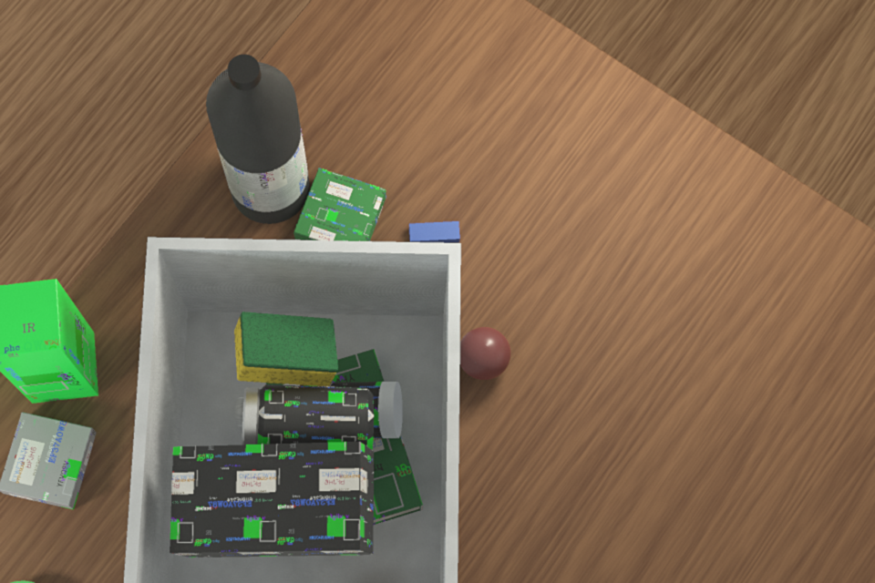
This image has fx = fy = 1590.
> What would you say the width of the sponge seen at (x=285, y=349) is (m)?
0.07 m
> What's the span of the sponge seen at (x=285, y=349) along its longest direction (m)?
0.10 m
> Tell me how far it is between the box seen at (x=46, y=342) and the sponge seen at (x=285, y=349). (in m)
0.23 m
> Checking: how far is the sponge seen at (x=285, y=349) from my camera right now (m)?
1.53 m
